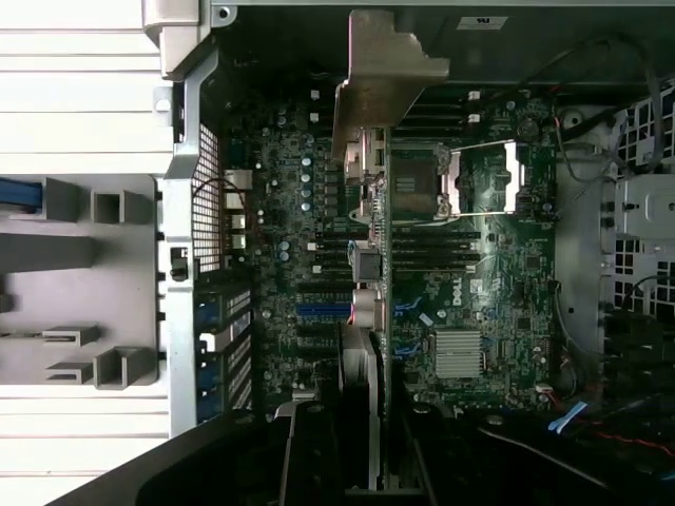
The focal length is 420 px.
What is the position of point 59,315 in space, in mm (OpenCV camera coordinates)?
(-273, 57, 406)

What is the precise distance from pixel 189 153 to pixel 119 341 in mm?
245

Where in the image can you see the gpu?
(372, 264)

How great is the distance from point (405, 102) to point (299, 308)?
29.2cm

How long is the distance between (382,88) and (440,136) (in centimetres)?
29.6

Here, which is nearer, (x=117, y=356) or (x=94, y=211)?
(x=94, y=211)

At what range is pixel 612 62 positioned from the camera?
1.091ft

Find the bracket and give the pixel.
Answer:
[385, 73]

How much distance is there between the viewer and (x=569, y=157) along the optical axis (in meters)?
0.402

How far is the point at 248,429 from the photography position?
3.79 inches

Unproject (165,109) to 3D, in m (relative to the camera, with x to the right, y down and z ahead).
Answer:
(-0.166, -0.145, 0.400)

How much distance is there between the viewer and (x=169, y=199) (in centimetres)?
23.9

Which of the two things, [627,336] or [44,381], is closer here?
[627,336]

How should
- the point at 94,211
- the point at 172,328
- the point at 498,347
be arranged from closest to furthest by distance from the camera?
the point at 172,328 → the point at 94,211 → the point at 498,347

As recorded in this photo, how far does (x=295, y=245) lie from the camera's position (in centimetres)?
38.9

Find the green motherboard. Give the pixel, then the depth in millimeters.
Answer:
[475,274], 391 millimeters

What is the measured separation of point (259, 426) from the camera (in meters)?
0.099

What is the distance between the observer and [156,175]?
15.98 inches

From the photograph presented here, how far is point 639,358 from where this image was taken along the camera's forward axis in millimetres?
323

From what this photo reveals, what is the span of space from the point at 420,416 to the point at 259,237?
29.9 centimetres
